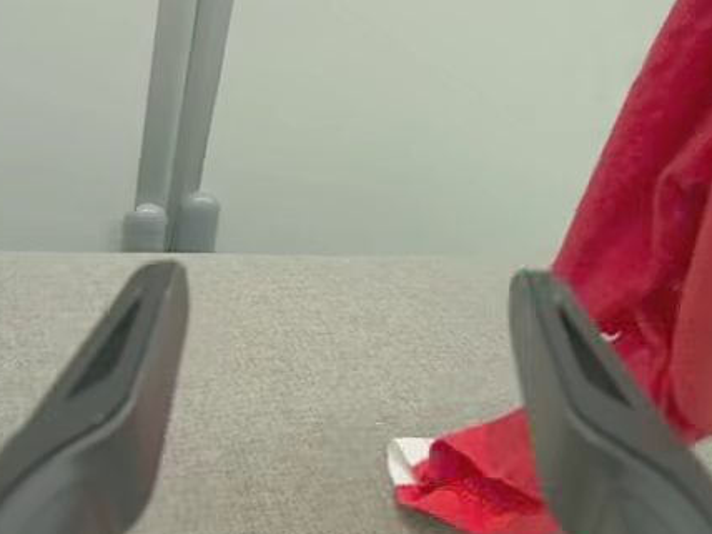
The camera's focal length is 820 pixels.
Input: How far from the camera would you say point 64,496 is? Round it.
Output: Point 64,496 appears at a camera distance of 7 centimetres.
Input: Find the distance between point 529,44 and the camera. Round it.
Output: The picture puts point 529,44 at a depth of 83 centimetres.
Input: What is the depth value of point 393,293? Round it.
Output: Point 393,293 is at a depth of 45 centimetres.
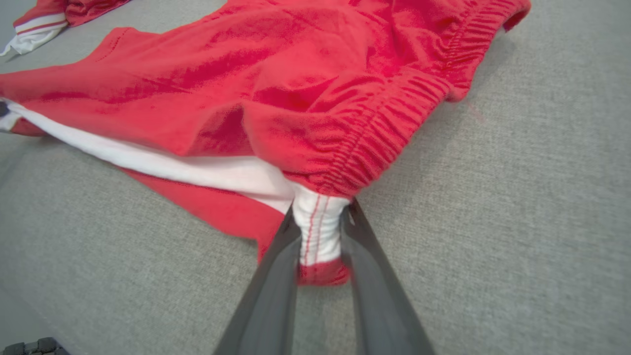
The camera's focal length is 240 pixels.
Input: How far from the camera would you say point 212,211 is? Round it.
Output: Point 212,211 appears at a camera distance of 12 centimetres.
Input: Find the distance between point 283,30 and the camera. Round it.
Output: The picture puts point 283,30 at a depth of 15 centimetres.
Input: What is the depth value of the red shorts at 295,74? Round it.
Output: The red shorts at 295,74 are at a depth of 12 centimetres.
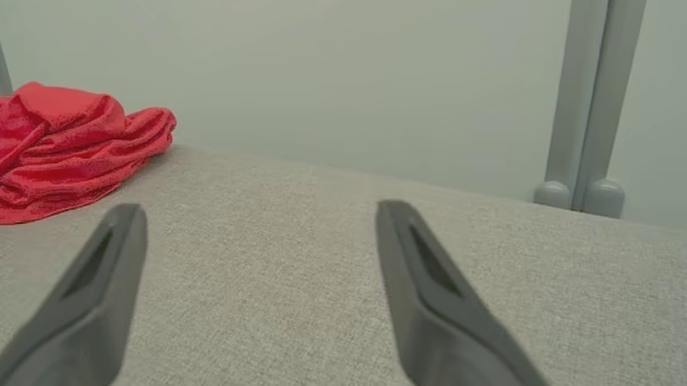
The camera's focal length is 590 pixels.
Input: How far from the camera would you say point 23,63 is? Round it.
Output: Point 23,63 appears at a camera distance of 96 centimetres.
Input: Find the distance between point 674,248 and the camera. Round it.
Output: The picture puts point 674,248 at a depth of 40 centimetres.
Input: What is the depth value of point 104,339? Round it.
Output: Point 104,339 is at a depth of 8 centimetres.
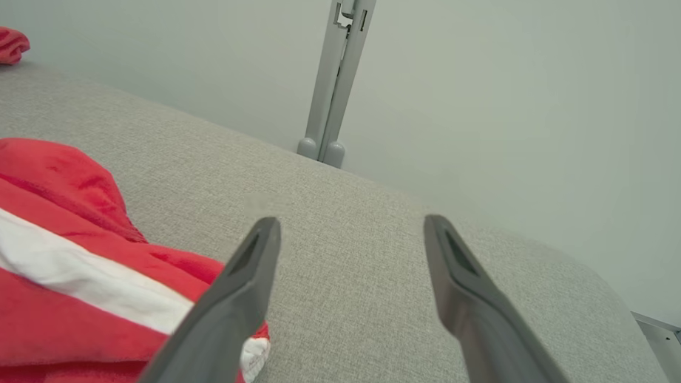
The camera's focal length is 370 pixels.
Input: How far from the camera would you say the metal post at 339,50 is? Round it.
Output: The metal post at 339,50 appears at a camera distance of 65 centimetres.
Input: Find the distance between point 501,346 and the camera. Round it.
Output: The picture puts point 501,346 at a depth of 7 centimetres.
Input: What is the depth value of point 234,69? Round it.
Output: Point 234,69 is at a depth of 70 centimetres.
